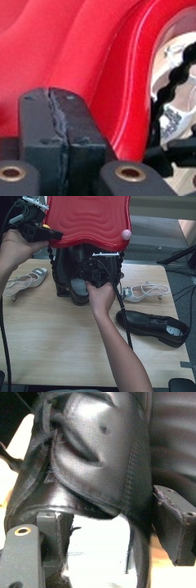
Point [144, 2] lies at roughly 149 mm from the camera.
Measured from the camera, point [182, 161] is 270 mm away.
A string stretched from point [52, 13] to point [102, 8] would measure 22 mm.
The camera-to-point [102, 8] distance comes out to 148 mm.
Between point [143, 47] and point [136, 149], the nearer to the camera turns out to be point [136, 149].
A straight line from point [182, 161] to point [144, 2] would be 152 mm long.
